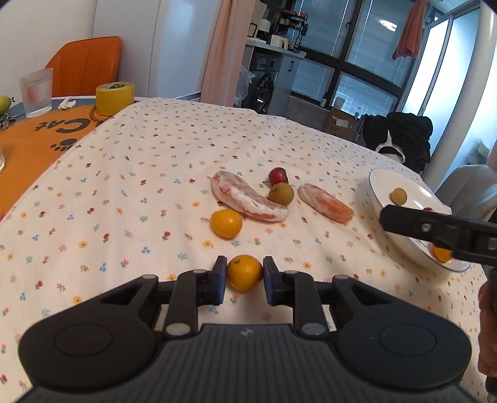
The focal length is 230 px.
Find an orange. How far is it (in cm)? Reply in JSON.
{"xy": [244, 267], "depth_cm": 14.0}
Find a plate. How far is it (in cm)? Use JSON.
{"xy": [384, 181], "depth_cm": 31.5}
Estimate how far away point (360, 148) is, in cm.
49.1
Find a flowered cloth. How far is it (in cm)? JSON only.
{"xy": [125, 207], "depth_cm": 19.2}
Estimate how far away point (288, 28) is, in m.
2.102
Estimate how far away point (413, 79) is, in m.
1.709
